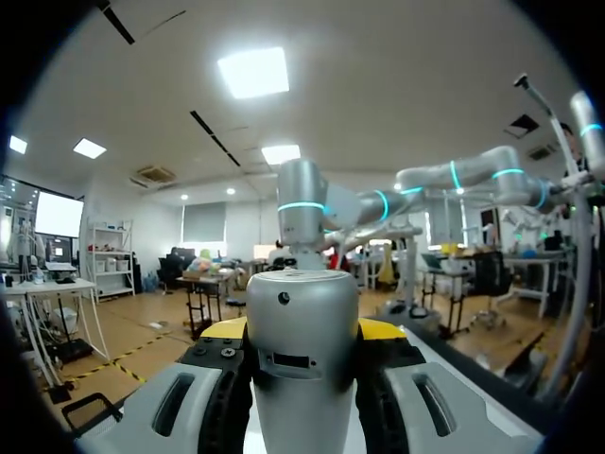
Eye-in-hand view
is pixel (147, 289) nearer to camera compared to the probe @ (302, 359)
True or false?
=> false
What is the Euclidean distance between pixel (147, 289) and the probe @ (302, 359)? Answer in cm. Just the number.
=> 555.4
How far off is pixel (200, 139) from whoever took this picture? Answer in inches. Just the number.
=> 94.5
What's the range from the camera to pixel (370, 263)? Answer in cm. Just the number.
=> 464.2
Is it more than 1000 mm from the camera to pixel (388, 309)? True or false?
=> true
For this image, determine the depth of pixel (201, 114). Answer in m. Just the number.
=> 1.868
